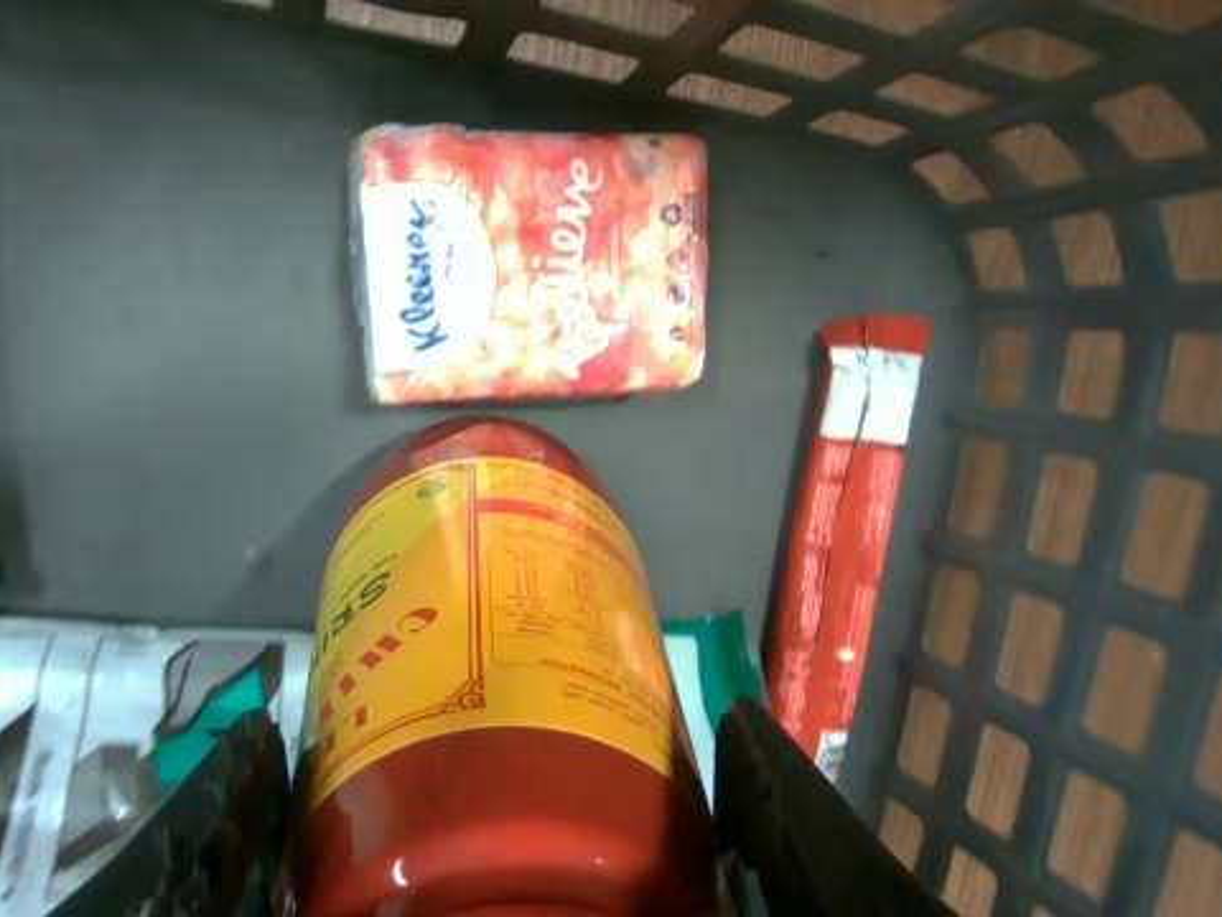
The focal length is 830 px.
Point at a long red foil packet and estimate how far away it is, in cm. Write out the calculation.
Location: (874, 345)
Endpoints: (792, 531), (884, 549)
Span in pixels = sqrt((884 - 792)**2 + (549 - 531)**2) = 94 px
True span ~ 2.6 cm
Depth = focal length * true span / span in pixels = 830 * 2.6 / 94 = 23.0 cm
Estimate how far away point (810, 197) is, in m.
0.21
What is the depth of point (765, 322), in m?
0.21
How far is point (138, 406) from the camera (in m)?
0.18
